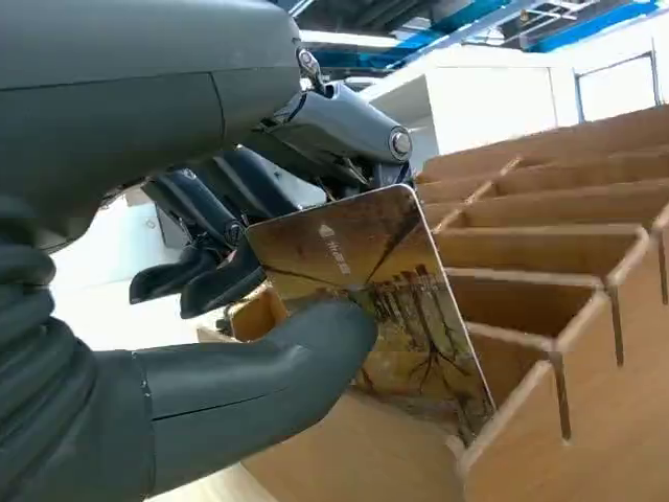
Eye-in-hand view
Between point (485, 136) and point (596, 152), the one closer to the camera is point (596, 152).
Measured from the camera, point (647, 135) is 18.0 centimetres away.
In this image, the depth of point (469, 168) is roughly 26.6 centimetres.
Point (469, 168) lies at a distance from point (596, 152) of about 7.7 centimetres.
